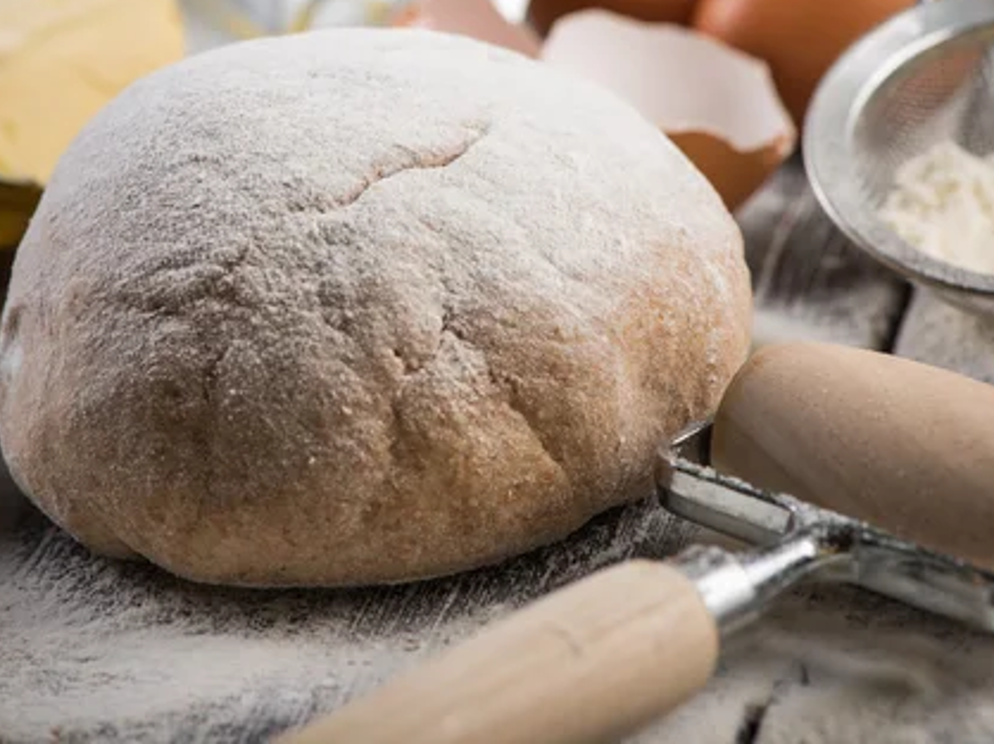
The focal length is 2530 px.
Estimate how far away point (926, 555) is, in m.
0.40
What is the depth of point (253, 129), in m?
0.45
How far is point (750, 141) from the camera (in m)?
0.53
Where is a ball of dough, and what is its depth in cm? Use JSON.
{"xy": [357, 314], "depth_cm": 42.2}
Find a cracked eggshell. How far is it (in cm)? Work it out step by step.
Position in the image: (686, 93)
Edge pixels: (564, 17), (788, 158)
Apparent size = √((788 − 564)² + (158 − 17)²) = 265 px
Real size ≈ 5.7 cm
Depth = focal length × real size / apparent size = 2530 × 5.7 / 265 = 54.4 cm
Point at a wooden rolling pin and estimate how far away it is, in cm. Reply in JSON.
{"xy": [930, 459], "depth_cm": 41.2}
